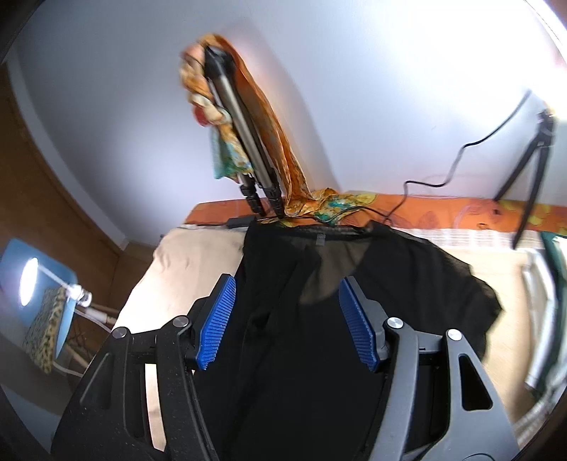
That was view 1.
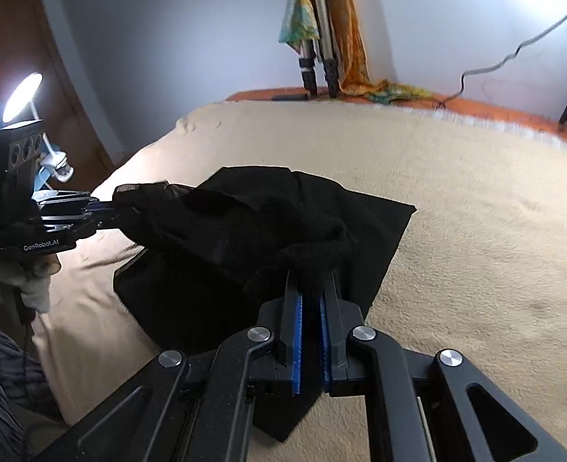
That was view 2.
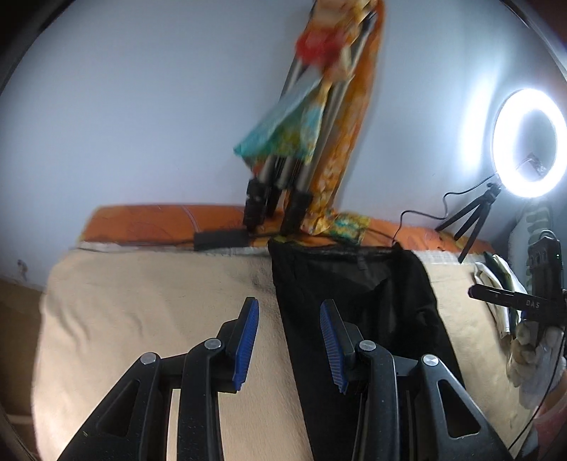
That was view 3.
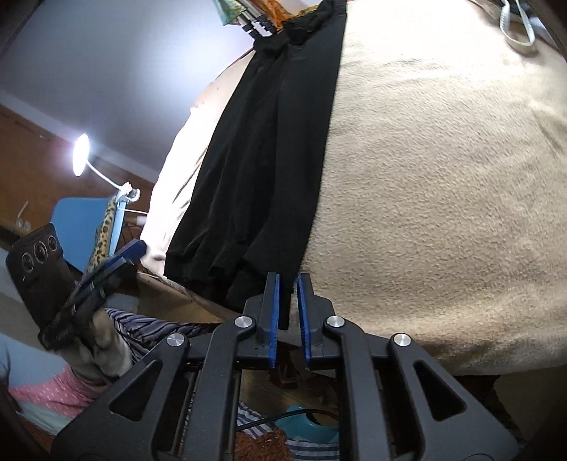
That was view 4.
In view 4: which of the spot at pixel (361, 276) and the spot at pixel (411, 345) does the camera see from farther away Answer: the spot at pixel (361, 276)
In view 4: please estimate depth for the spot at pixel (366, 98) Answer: 0.152 metres
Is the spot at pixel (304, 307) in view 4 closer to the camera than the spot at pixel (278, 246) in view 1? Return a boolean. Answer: true
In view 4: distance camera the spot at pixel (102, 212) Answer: 0.722 metres
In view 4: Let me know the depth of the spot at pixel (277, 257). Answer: 0.152 metres
